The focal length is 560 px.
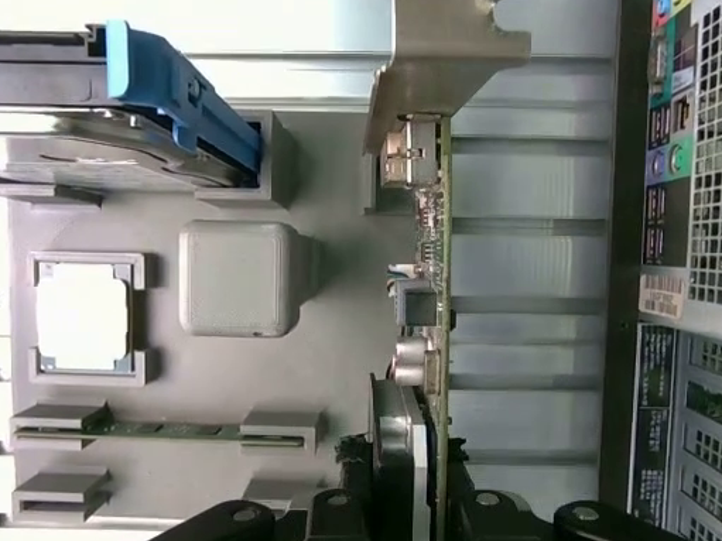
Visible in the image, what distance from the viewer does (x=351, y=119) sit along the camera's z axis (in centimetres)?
27.3

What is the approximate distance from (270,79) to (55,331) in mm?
160

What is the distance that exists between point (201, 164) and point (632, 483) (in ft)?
0.801

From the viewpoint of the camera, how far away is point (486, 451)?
28.3 cm

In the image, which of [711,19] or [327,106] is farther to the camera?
[327,106]

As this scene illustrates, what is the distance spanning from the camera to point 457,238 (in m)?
0.280

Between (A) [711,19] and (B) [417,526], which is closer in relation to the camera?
(B) [417,526]

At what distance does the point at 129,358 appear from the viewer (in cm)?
26.8

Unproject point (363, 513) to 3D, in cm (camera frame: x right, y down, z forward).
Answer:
(0.1, 4.6, 10.2)

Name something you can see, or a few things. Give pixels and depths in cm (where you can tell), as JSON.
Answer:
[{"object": "grey tray", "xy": [331, 373], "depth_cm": 27.8}, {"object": "graphics card", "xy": [435, 273]}]

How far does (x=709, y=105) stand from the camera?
0.690 ft

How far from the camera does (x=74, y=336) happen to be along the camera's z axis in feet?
0.872

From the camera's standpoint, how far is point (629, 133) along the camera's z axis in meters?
0.257

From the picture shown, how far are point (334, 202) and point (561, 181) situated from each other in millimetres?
113

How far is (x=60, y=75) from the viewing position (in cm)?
12.7

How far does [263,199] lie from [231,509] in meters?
0.156

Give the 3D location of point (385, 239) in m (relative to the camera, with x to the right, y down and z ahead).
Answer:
(0.012, -0.015, 0.275)

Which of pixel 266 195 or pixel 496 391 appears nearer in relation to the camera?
pixel 266 195
